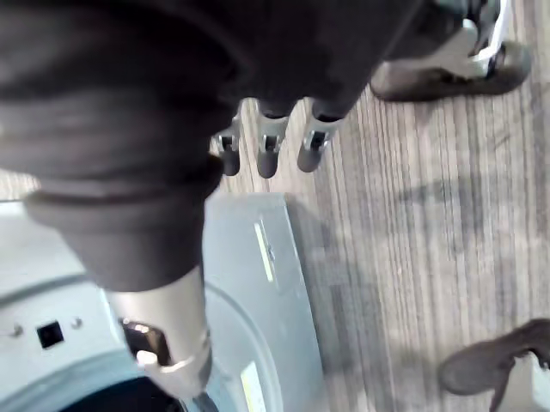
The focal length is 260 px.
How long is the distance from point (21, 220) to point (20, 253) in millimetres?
42

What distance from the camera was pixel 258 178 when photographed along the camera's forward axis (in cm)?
55.8

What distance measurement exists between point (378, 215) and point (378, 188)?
4.6cm

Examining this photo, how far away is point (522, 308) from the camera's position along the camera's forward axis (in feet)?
1.202

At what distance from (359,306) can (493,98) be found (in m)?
0.384

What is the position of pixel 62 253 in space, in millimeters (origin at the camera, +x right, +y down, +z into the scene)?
(-170, 32, 215)

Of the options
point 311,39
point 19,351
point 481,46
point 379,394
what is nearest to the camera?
point 311,39

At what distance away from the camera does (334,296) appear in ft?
1.677

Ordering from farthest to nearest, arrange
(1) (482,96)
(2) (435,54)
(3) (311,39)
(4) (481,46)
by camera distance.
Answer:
(1) (482,96)
(4) (481,46)
(2) (435,54)
(3) (311,39)

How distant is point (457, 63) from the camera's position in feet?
0.969

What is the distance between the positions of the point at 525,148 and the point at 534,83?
0.082 m

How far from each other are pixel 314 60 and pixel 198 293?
0.070 m

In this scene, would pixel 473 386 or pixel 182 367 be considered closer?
pixel 182 367

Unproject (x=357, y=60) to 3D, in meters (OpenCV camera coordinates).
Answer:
(0.025, -0.043, 0.073)

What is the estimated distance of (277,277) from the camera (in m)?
0.455

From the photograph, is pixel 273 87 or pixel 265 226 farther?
pixel 265 226

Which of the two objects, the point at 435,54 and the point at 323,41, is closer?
the point at 323,41

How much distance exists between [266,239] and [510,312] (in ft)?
1.246

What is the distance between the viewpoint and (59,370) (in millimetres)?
197

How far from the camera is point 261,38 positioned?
54 millimetres

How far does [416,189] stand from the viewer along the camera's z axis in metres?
0.411

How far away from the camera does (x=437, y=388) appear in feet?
1.454

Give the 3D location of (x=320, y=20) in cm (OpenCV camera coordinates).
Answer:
(1.2, -4.3, 5.8)
